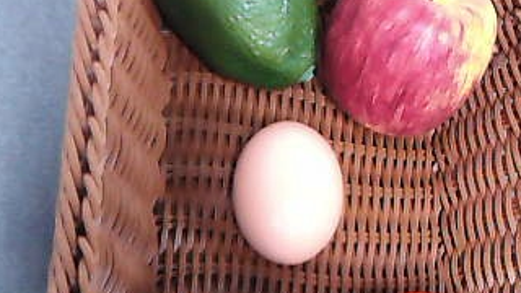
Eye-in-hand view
Operator: If the image is cropped to the columns between its left edge and the egg at pixel column 287, row 191's center, is the apple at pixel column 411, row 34's center inside the crop?
Robot: No
Operator: To tow the apple closer to the centre of the photo, which side of it should the rope be tied to, left or right?
Robot: Left
